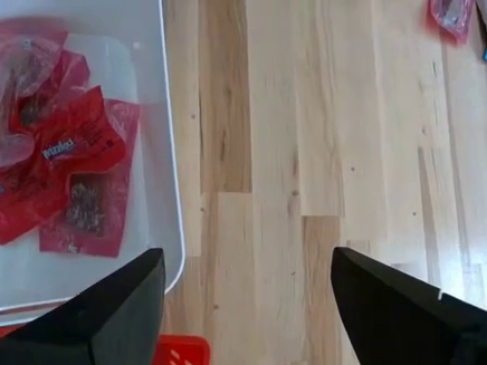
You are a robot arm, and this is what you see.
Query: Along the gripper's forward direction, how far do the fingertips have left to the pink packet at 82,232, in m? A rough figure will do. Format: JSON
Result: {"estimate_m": 0.12}
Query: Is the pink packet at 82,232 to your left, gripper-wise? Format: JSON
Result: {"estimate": true}
